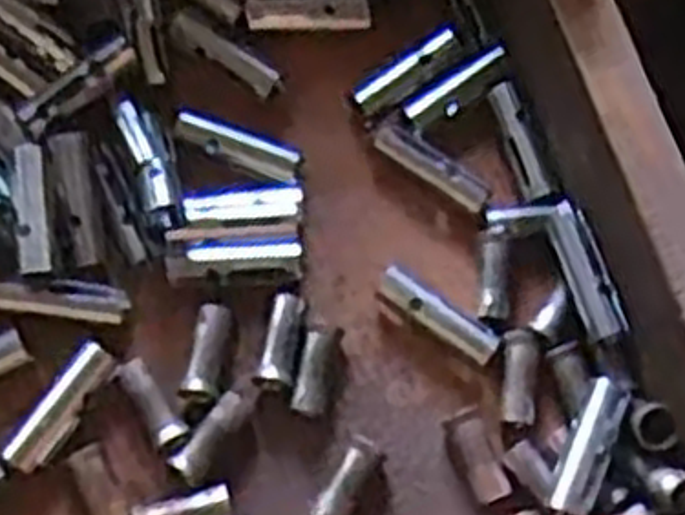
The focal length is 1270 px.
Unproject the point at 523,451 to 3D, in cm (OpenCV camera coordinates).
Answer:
(4.8, 5.2, 34.1)

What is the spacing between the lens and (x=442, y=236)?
1.202ft

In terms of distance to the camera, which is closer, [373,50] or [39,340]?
[39,340]

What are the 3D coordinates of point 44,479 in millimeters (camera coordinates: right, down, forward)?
(-78, 58, 344)

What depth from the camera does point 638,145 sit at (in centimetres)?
31.8

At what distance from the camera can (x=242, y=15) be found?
1.244ft

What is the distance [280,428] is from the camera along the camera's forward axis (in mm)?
349

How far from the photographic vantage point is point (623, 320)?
34.0 centimetres

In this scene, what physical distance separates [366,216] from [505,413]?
0.07m

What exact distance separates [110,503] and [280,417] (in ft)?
0.16

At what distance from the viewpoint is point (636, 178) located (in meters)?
0.32

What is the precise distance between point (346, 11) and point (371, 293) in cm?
8.6

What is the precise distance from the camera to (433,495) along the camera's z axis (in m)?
0.34

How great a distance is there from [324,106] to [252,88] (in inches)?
0.85

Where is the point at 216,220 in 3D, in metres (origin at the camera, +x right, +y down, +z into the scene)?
(-0.035, -0.011, 0.357)

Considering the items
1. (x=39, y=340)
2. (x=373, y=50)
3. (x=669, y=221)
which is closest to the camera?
(x=669, y=221)

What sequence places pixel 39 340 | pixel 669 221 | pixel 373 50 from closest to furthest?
1. pixel 669 221
2. pixel 39 340
3. pixel 373 50

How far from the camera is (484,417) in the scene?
0.35m

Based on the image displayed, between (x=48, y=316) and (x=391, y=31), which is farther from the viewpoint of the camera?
(x=391, y=31)

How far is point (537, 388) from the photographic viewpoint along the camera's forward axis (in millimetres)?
349

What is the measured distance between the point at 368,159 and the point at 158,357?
83 millimetres

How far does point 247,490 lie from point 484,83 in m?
0.14

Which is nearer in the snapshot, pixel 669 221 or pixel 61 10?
pixel 669 221
